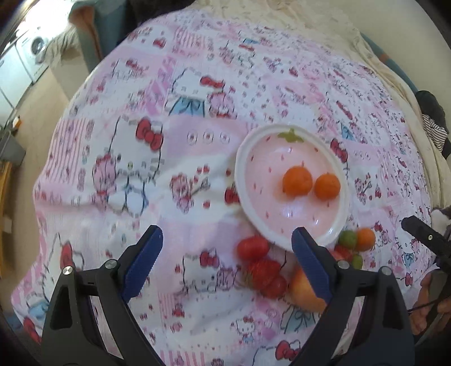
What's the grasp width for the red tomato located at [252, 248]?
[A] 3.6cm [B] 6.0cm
A
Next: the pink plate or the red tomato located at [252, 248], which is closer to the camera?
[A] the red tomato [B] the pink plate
A
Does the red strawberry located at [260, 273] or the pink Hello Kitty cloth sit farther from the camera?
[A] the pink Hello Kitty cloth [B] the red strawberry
A
